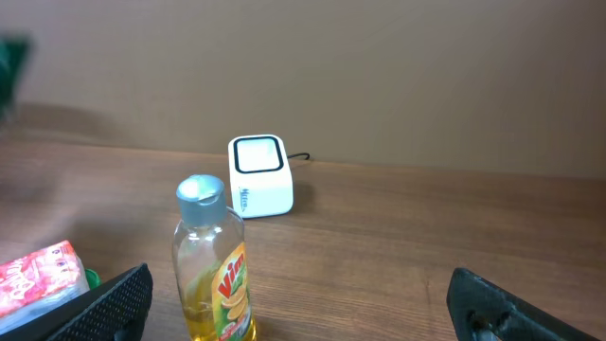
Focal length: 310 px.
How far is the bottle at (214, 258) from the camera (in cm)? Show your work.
True size ≈ 5.1 cm
Edge pixels: (173, 263), (245, 255)
Size in pixels = √((245 - 173)² + (263 - 255)²) = 72 px
Distance from the camera = focal length · true size / size in pixels = 310 · 5.1 / 72 = 22.0 cm
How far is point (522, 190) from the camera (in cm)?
52.0
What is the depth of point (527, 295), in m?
0.32
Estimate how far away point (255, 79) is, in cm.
59.4
